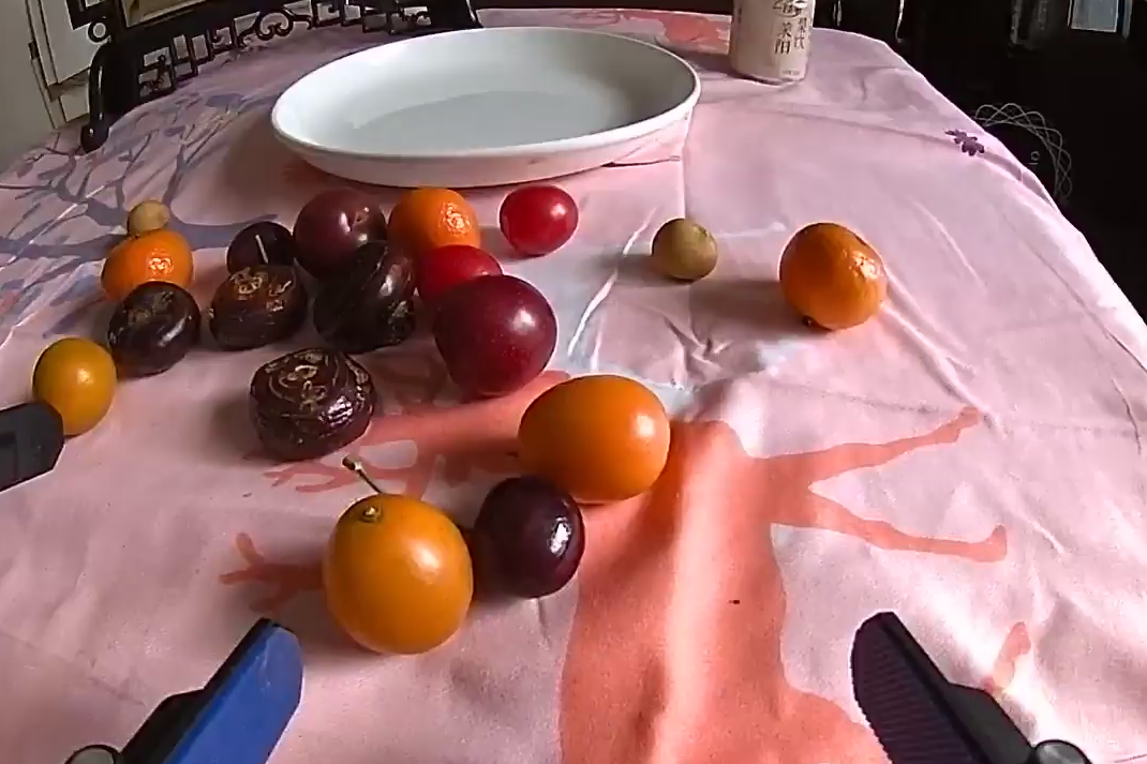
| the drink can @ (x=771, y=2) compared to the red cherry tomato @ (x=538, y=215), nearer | The red cherry tomato. |
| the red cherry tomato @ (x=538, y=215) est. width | 32 mm. |
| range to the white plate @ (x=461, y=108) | 386 mm. |
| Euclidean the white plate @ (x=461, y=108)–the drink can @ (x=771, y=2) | 250 mm. |
